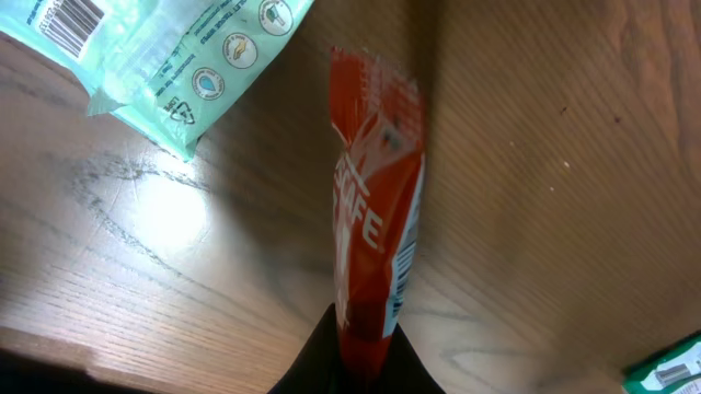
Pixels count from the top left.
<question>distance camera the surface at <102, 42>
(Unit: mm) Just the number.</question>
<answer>126</answer>
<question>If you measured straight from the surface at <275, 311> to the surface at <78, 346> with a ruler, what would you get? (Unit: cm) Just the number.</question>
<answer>13.2</answer>
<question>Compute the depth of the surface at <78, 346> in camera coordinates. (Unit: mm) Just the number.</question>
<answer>236</answer>
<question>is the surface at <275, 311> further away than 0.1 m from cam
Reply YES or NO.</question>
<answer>YES.</answer>
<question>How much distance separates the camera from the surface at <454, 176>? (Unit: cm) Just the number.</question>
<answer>20.7</answer>
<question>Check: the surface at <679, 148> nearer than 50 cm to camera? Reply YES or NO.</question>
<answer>YES.</answer>
